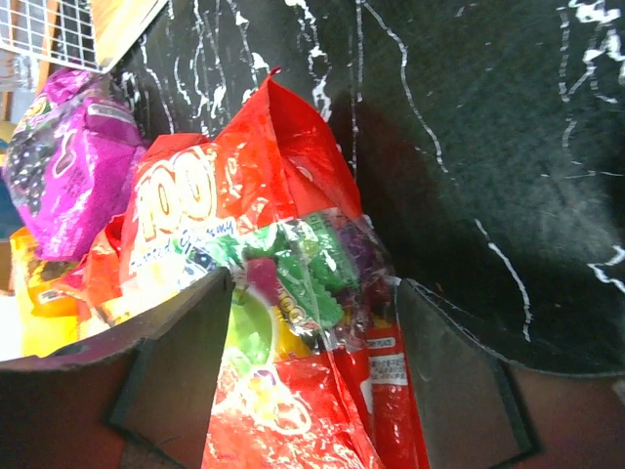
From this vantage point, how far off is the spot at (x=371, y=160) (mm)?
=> 174 mm or so.
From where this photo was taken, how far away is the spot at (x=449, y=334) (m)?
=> It's roughly 0.089 m from the lens.
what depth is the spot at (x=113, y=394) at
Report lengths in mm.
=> That's 62 mm.
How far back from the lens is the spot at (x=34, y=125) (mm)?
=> Its depth is about 318 mm.
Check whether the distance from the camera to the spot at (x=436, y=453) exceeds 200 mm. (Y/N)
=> N
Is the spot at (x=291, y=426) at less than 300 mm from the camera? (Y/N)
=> Y
